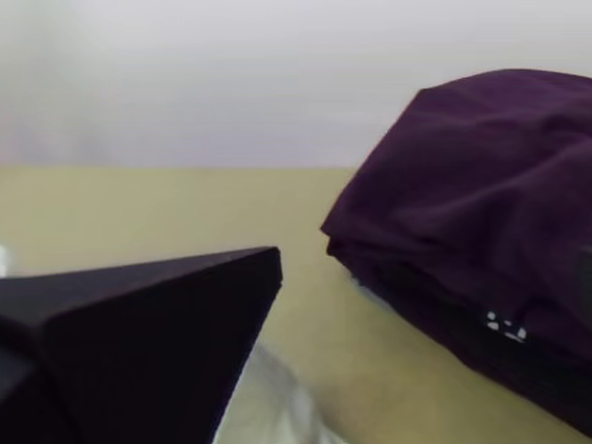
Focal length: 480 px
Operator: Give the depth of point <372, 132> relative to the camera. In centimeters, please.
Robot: The estimated depth of point <372, 132> from the camera is 67.0 centimeters.
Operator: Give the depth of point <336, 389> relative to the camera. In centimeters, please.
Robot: The estimated depth of point <336, 389> from the camera is 28.9 centimeters.
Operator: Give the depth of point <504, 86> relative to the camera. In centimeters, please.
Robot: The estimated depth of point <504, 86> from the camera is 29.1 centimeters.
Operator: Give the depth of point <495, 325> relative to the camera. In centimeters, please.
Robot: The estimated depth of point <495, 325> from the camera is 23.7 centimeters.
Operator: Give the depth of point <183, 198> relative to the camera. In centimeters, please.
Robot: The estimated depth of point <183, 198> from the camera is 58.2 centimeters.
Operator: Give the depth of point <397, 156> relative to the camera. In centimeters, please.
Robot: The estimated depth of point <397, 156> from the camera is 27.4 centimeters.
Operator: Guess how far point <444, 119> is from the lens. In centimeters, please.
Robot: The image puts point <444, 119> at a depth of 27.3 centimeters.
